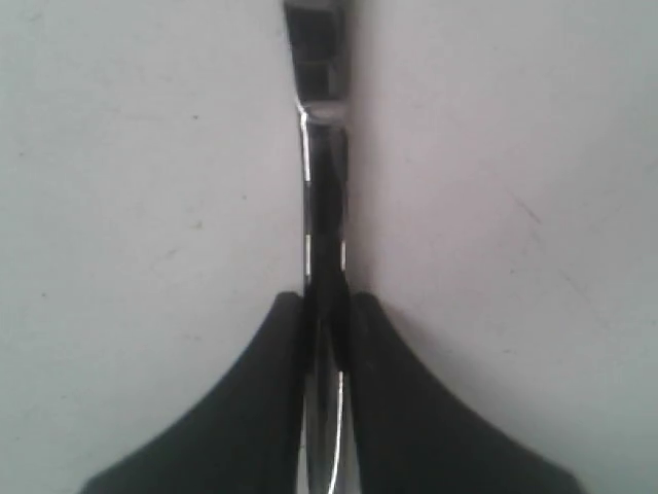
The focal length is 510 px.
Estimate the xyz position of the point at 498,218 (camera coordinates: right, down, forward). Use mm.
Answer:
(42, -2, 126)

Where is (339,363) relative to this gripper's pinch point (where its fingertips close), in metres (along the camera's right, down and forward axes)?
(0.003, -0.007, -0.028)

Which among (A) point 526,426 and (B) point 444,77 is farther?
(A) point 526,426

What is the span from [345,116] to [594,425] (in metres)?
0.113

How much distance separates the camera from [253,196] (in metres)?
0.119

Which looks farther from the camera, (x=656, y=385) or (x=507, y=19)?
(x=656, y=385)

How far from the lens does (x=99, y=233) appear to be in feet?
0.392

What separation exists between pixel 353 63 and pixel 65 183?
0.230 feet

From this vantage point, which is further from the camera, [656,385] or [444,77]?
[656,385]

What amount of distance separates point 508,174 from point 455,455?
0.079m

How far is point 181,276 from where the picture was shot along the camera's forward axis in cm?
12.4

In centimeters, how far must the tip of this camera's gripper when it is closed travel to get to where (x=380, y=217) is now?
3.6

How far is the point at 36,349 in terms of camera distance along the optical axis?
0.413ft

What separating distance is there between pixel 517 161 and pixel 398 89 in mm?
34

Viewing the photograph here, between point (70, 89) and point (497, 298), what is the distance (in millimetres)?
113

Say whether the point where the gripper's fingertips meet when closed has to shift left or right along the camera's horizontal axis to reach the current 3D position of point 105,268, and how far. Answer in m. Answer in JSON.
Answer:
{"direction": "left", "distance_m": 0.053}

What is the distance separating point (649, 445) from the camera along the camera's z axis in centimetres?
14.9

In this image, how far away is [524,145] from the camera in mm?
122

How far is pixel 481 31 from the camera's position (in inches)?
4.47

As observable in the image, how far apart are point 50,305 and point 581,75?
137mm

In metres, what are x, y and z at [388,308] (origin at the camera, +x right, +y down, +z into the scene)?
(0.015, 0.021, 0.129)

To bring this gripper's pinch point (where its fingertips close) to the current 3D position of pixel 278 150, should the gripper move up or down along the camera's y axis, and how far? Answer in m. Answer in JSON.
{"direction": "up", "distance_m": 0.049}

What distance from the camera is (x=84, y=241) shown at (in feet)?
0.393

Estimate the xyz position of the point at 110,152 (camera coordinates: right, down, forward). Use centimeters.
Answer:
(-4.9, -1.6, 11.4)

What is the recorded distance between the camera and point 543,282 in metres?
0.132
